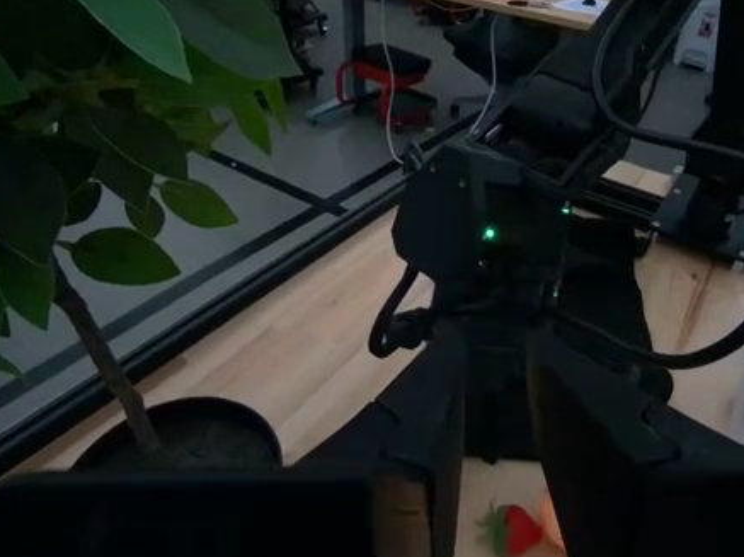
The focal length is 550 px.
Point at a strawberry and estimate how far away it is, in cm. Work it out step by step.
Position in the image: (509, 528)
Opposite edges: (489, 542), (528, 514)
Size in the image = √((528 - 489)² + (542 - 514)²) = 48 px
Physical size ≈ 3.4 cm
Depth = focal length × physical size / size in the image = 550 × 3.4 / 48 = 39.0 cm
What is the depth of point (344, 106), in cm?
313.1
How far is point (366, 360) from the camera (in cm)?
52.3
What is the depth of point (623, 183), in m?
0.82
